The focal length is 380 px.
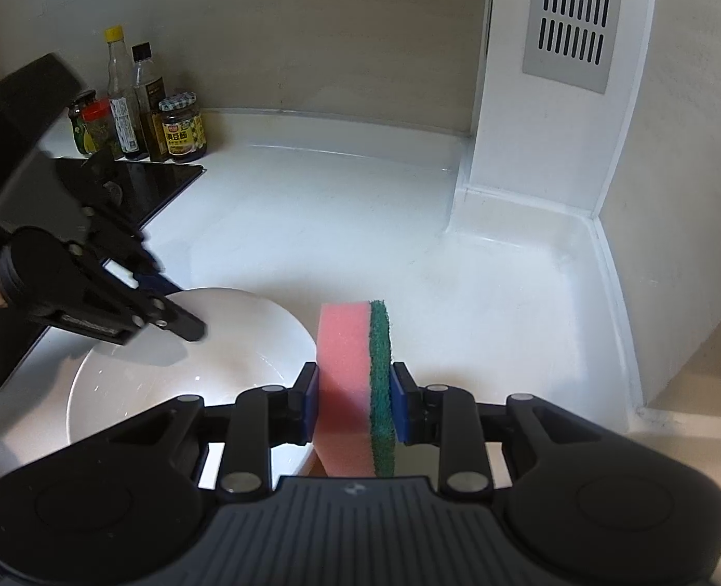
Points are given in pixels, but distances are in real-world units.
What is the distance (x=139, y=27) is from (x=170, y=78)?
12.1cm

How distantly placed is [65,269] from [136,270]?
7.1 centimetres

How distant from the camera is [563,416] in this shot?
2.97 inches

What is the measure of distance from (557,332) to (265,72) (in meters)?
0.507

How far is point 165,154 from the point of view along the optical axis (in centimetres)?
53.6

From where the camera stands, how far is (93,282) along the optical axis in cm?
16.8

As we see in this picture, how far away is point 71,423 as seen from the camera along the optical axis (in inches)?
6.58

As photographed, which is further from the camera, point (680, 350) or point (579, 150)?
point (579, 150)

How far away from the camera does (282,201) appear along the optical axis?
0.453m

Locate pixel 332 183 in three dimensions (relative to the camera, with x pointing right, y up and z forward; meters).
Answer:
(-0.036, 0.141, 0.483)

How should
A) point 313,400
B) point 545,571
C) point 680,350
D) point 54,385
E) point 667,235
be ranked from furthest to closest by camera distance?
point 54,385 → point 667,235 → point 680,350 → point 313,400 → point 545,571

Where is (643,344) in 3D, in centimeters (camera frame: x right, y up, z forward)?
(19.5, -3.8, 21.3)

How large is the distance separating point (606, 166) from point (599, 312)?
14.8 centimetres

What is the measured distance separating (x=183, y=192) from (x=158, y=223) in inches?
2.82

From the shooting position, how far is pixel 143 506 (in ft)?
0.150

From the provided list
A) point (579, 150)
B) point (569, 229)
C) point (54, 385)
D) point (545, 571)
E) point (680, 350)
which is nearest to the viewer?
point (545, 571)

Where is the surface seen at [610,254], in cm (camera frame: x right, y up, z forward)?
(22.9, 3.3, 30.0)

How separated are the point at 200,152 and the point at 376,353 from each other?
1.742 feet

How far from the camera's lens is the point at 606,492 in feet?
0.158

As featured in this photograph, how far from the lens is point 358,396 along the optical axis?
13.2 cm

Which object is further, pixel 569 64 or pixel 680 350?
pixel 569 64

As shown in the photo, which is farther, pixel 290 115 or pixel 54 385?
pixel 290 115

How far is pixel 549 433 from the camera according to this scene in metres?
0.075
